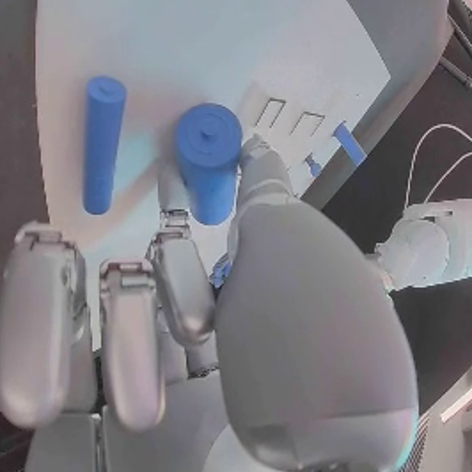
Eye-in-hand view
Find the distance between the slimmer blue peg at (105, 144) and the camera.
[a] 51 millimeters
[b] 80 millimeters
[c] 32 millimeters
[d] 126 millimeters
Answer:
b
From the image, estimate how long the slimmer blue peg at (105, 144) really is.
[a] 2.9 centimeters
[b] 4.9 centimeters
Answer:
b
